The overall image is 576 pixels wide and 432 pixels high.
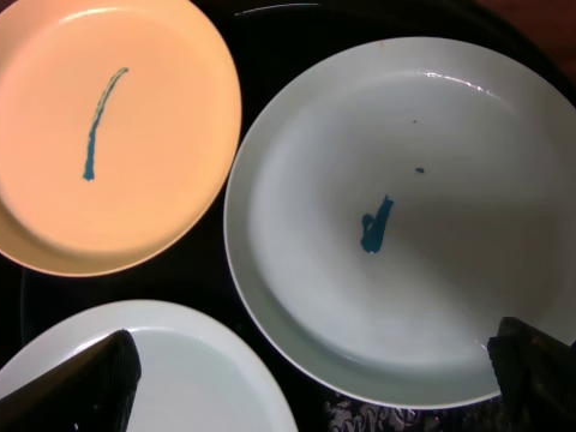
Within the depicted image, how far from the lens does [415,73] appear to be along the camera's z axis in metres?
0.208

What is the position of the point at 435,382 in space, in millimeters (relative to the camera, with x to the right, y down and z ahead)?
(68, 77, 177)

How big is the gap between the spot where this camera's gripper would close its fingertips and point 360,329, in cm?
10.8

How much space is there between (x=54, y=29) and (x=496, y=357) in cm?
29.9

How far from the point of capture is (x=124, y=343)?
0.091 metres

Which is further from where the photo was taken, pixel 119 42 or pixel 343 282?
pixel 119 42

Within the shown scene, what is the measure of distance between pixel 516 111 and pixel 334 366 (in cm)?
15.8

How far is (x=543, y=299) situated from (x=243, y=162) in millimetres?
163

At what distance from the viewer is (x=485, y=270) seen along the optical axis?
18.6 centimetres

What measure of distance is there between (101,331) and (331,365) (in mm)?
127

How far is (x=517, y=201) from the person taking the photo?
0.188 m

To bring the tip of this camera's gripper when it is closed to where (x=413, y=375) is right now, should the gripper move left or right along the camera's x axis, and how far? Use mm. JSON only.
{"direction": "right", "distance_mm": 56}

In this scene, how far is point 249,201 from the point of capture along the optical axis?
0.215 m

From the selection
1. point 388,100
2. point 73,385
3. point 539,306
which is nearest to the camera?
point 73,385

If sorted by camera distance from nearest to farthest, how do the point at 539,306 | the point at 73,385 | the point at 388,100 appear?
1. the point at 73,385
2. the point at 539,306
3. the point at 388,100

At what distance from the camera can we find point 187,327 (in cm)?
20.8

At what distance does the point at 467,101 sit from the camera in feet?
0.662

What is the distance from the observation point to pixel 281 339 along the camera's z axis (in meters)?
0.191

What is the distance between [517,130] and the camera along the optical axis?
0.632ft

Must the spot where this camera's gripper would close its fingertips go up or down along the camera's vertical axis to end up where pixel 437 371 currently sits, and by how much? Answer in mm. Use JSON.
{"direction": "down", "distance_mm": 39}

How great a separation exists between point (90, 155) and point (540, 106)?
0.256 meters

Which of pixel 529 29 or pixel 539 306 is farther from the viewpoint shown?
pixel 529 29

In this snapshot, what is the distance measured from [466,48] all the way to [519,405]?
17.4cm

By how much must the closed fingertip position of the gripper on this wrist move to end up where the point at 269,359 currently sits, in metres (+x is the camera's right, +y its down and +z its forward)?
(-0.014, 0.042, 0.112)

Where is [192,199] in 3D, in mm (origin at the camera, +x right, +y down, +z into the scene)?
(-55, -9, 228)

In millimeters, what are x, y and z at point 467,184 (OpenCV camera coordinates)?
(93, -16, 197)

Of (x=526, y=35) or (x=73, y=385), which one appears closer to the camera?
(x=73, y=385)
